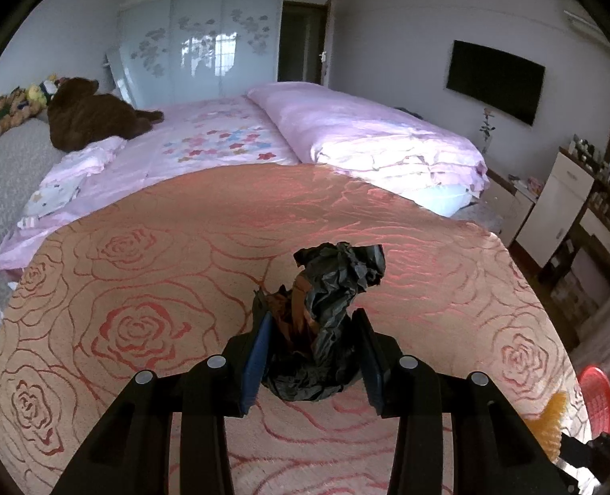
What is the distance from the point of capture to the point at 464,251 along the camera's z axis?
0.24 meters

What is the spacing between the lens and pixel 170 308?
0.15 metres

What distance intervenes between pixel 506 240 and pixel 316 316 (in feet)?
5.67

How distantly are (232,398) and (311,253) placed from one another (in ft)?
0.24

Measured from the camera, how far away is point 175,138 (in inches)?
34.64

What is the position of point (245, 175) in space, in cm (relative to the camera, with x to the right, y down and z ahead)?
(-8.4, -10.2, 33.4)

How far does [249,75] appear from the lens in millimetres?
2721

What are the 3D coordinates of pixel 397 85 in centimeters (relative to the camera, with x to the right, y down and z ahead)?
(104.0, -185.6, 222.3)

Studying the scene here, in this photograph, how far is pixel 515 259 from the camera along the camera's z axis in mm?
1159

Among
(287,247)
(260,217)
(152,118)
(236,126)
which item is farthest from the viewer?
(152,118)

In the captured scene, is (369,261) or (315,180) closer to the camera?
(369,261)

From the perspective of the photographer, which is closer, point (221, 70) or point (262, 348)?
point (262, 348)

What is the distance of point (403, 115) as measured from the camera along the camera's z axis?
1.00 m

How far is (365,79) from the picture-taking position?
2707 millimetres

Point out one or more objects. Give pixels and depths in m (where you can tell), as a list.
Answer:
- crumpled black plastic bag (333, 286): 0.101 m
- brown plush toy (94, 114)
- rose-patterned blanket (150, 270): 0.176 m
- sleeve (550, 421)

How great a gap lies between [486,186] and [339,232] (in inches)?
44.31

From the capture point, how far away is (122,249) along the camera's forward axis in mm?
189

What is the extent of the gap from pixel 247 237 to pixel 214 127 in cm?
101.2
